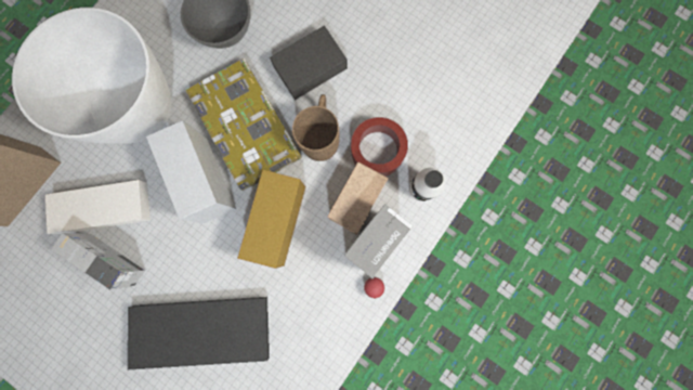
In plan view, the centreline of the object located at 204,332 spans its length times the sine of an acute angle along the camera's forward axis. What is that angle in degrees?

4°

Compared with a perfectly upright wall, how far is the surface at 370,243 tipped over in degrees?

90°

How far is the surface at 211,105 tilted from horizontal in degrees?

0°

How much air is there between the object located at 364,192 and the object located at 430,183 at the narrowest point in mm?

49 millimetres

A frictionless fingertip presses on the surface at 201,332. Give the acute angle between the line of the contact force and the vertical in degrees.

0°

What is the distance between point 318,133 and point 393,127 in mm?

152 millimetres

